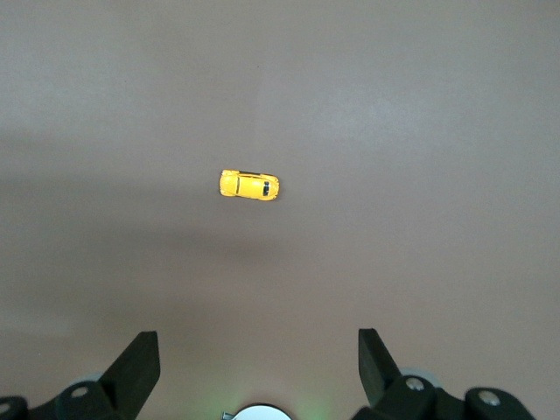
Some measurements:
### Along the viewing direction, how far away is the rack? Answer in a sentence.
I don't see a rack.

### Checking: how far is point x=321, y=134 from my camera right now? Answer in a sentence.
Point x=321, y=134 sits 0.60 m from the camera.

### Find the car. Give the pixel, then the depth in m.
x=249, y=185, 0.58 m

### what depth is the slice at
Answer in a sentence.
I don't see the slice anywhere in the frame.

### Say the depth of point x=325, y=17. Answer in a sentence.
The distance from the camera to point x=325, y=17 is 0.57 m.

